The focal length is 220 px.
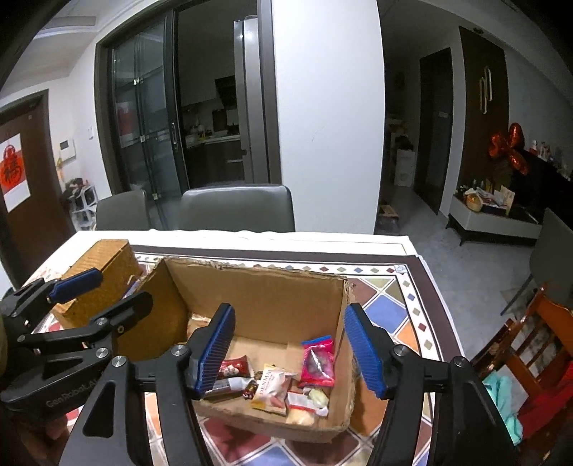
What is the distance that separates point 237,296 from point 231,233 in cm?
37.2

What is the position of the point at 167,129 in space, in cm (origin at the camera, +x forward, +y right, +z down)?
(125.4, -88.8, -84.9)

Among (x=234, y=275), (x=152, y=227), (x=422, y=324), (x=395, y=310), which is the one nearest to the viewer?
(x=234, y=275)

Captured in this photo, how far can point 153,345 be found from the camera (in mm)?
222

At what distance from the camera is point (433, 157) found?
7.408ft

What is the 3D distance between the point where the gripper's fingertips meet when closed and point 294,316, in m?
0.136

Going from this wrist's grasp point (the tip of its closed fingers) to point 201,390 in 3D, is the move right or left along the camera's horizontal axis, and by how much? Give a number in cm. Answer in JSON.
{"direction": "left", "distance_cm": 3.3}

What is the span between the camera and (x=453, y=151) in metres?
1.712

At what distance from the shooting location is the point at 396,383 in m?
0.061

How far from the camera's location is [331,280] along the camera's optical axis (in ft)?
0.706

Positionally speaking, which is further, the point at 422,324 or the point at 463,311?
the point at 463,311

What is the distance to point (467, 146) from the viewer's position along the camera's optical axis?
1.475 meters

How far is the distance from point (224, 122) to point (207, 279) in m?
3.703

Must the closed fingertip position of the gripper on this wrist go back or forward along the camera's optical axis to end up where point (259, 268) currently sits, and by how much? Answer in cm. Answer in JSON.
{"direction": "forward", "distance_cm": 10.1}

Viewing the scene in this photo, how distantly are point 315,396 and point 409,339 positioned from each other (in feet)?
0.594

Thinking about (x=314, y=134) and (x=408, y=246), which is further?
(x=314, y=134)

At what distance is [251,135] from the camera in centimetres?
135.1

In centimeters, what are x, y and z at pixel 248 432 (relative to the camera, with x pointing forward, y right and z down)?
(19.6, -5.1, 22.5)

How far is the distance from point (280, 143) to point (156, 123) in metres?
0.996

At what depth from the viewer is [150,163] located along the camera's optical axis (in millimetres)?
1417

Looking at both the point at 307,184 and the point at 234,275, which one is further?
the point at 307,184

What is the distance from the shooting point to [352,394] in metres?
0.116

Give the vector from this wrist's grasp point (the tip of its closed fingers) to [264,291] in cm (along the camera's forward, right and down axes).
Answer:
(11.4, -3.0, 1.3)

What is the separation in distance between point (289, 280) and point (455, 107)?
8.573 ft

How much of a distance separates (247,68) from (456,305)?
2080mm

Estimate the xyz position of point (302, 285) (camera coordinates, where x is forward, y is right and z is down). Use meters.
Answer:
(0.227, 0.013, 0.040)

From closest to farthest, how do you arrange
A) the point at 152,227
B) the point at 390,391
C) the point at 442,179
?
1. the point at 390,391
2. the point at 152,227
3. the point at 442,179
